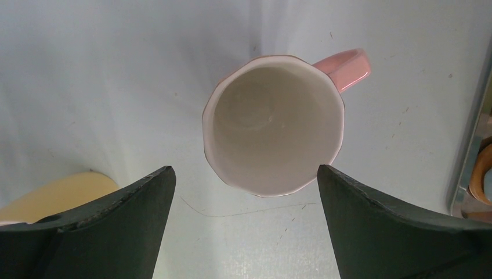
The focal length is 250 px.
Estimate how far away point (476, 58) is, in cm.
26.6
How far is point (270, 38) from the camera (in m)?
0.236
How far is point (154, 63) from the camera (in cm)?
22.9
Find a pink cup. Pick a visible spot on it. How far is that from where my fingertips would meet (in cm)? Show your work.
Where the fingertips would meet: pixel (245, 172), depth ≈ 14.9 cm
Pink cup: pixel (274, 111), depth ≈ 24.3 cm
Forward = object depth - fingertip depth = 24.3 - 14.9 = 9.4 cm
Right of the fingertips ≈ 2.7 cm
Down from the fingertips ≈ -4.6 cm
Total distance = √(forward² + right² + down²) = √(9.4² + 2.7² + (-4.6)²) = 10.8 cm
